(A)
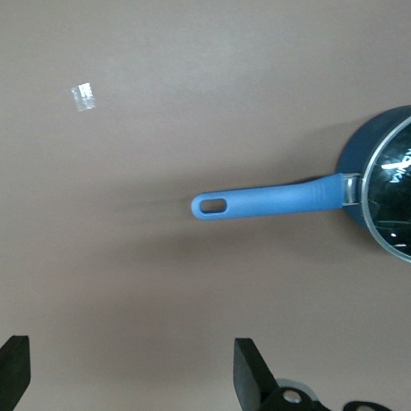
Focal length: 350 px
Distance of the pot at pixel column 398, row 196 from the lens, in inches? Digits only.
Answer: 14.4
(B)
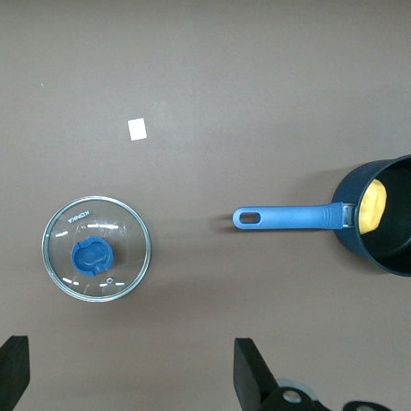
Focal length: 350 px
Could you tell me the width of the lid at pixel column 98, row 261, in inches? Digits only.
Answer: 6.7
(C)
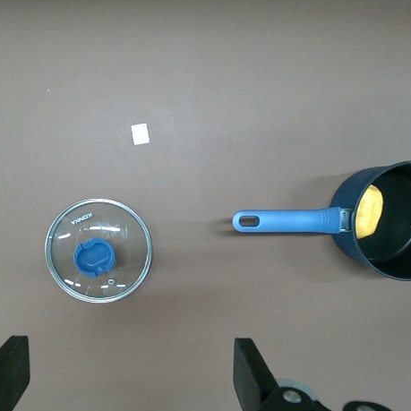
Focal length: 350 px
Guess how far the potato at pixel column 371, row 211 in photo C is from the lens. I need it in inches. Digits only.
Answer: 20.4
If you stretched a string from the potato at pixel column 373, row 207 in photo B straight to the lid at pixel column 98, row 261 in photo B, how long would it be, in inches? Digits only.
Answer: 16.2
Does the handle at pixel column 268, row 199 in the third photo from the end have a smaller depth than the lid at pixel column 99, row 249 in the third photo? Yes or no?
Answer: Yes.
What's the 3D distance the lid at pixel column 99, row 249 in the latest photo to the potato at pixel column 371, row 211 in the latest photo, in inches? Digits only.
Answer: 16.2
